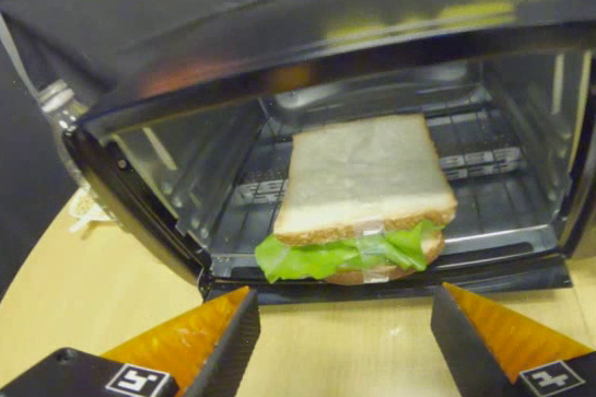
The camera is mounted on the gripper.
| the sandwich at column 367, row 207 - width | 4.4 inches |
